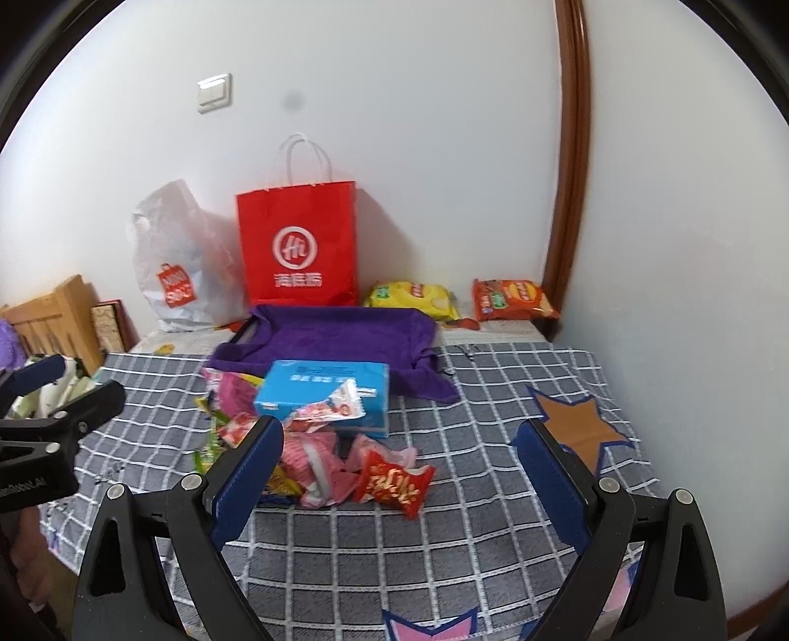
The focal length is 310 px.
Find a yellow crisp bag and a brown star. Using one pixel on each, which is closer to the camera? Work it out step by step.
Yellow crisp bag: pixel (431, 299), depth ≈ 63.0 cm
Brown star: pixel (576, 426), depth ≈ 35.7 cm
Depths: 35.7 < 63.0
Answer: brown star
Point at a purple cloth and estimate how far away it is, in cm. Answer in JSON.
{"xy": [368, 335], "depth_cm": 55.7}
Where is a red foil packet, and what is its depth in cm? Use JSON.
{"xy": [390, 483], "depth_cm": 26.3}
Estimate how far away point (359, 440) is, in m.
0.330
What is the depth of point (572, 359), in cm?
50.9
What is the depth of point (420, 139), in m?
0.533
